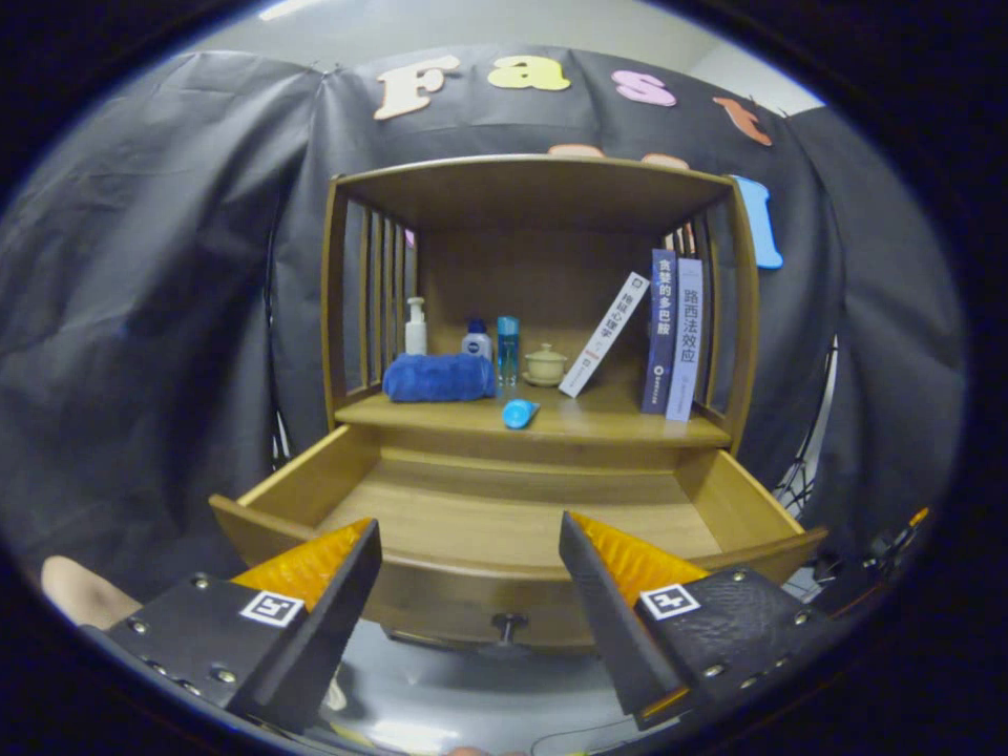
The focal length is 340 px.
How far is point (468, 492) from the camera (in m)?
0.456
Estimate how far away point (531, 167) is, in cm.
36.2
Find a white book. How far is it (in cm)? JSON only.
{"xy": [634, 290], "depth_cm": 47.8}
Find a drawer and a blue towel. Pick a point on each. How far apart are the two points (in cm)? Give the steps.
Drawer: at (466, 500), depth ≈ 44.1 cm
Blue towel: at (424, 376), depth ≈ 50.7 cm
Offset across the image ≈ 20.3 cm
Depth offset = 50.7 − 44.1 = 6.6 cm
Total distance = √(offset across the image² + depth offset²) = √(20.3² + 6.6²) = 21.3 cm
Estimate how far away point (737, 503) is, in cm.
28.5
